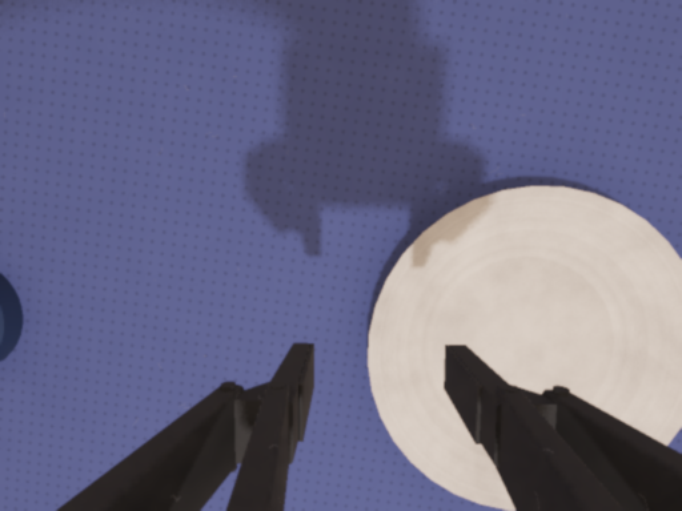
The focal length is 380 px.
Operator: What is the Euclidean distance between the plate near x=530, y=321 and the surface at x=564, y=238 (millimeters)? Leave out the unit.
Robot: 66
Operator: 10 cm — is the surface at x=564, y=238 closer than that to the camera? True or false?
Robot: False
